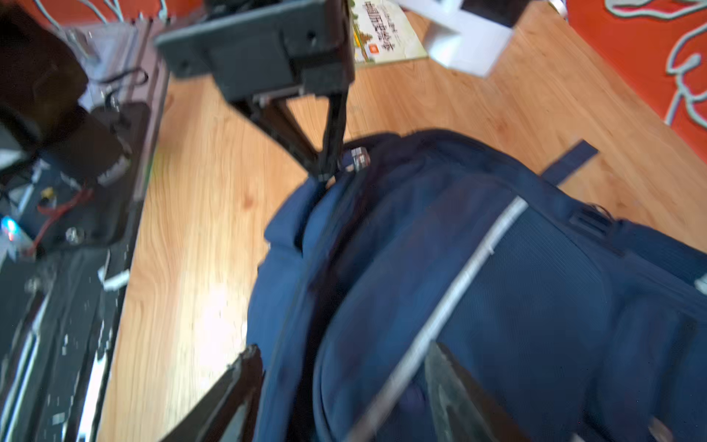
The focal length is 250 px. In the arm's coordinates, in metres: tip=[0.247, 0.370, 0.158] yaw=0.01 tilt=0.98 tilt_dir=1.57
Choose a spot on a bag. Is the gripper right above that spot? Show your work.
Bag: at (445, 247)
Going straight down, the gripper lands at: (340, 358)
Error right in the image: about 0.085 m
Error up in the image: about 0.073 m
Image right, in the arm's axes = (cos(yaw), sin(yaw)) = (cos(0.01), sin(0.01)) = (1.000, 0.010)
Image up, in the arm's axes = (-sin(yaw), cos(yaw)) = (-0.010, 1.000)
Move = error right * image right + error up * image up = 0.085 * (1.000, 0.010) + 0.073 * (-0.010, 1.000) = (0.084, 0.074) m
New position = tip + move = (0.247, 0.370) + (0.084, 0.074) = (0.331, 0.444) m
Length of the move = sqrt(0.084^2 + 0.074^2) = 0.112 m
Lined up (within 0.02 m)? 0.112 >= 0.02, so no
